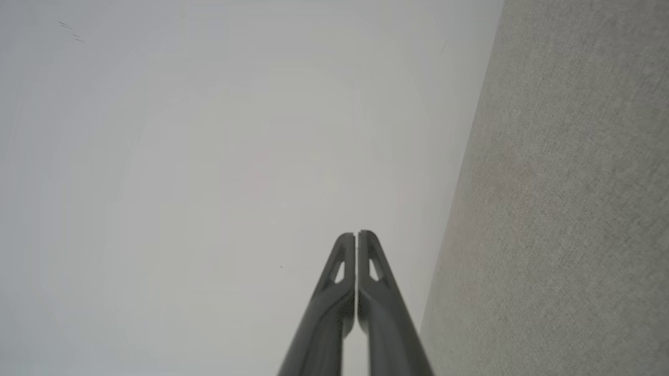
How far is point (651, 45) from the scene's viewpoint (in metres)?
0.136

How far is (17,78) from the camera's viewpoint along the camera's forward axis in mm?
514

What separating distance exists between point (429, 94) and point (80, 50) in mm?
576

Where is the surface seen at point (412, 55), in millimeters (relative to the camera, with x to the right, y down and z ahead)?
(130, -223, 518)

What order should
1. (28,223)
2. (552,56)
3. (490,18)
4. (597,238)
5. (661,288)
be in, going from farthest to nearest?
(28,223) → (490,18) → (552,56) → (597,238) → (661,288)

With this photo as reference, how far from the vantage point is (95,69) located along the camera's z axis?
52.0 cm

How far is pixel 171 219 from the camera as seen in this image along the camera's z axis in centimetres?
66.7

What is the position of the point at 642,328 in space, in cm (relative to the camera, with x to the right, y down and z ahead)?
(14.6, 6.7, 13.7)

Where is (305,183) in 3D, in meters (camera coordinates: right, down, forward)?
(-0.058, -0.008, 0.639)

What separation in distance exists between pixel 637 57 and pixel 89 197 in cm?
79.0

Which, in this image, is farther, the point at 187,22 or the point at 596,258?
the point at 187,22

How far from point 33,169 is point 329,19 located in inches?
23.73

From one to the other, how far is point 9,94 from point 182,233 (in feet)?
1.223

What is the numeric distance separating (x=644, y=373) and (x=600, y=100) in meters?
0.141

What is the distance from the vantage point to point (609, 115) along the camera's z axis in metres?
0.160

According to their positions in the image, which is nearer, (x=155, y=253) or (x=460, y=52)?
(x=460, y=52)

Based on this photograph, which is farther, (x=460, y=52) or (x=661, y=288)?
(x=460, y=52)

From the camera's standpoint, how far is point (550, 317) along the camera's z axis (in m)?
0.204

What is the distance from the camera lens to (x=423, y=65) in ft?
1.722

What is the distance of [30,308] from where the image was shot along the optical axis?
740 mm

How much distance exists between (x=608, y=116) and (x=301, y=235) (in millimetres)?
597

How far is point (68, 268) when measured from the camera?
27.38 inches

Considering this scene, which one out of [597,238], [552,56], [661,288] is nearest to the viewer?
[661,288]
